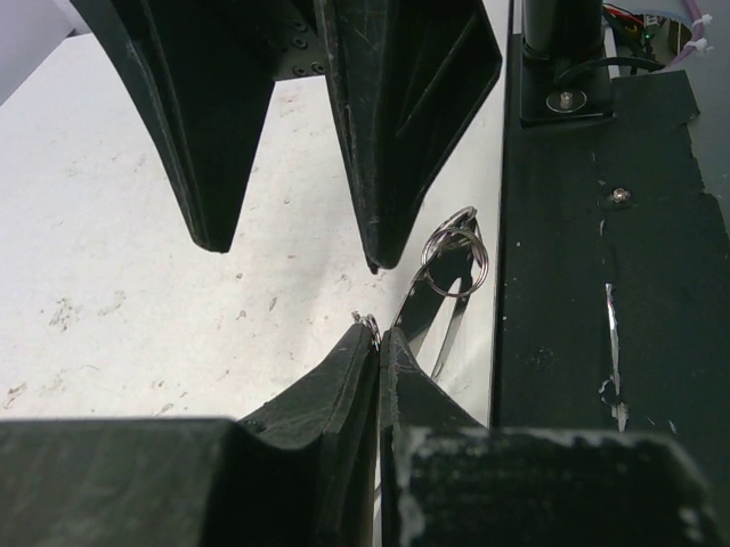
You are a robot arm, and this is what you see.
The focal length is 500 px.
Which one is closer to the lens, point column 175, row 490 or point column 602, row 91, in this image?

Point column 175, row 490.

How far is point column 226, row 207 from me, looking through this camera?

18.6 cm.

Please tell me whether point column 684, row 87 or point column 220, row 83 is farther from the camera.

Point column 684, row 87.

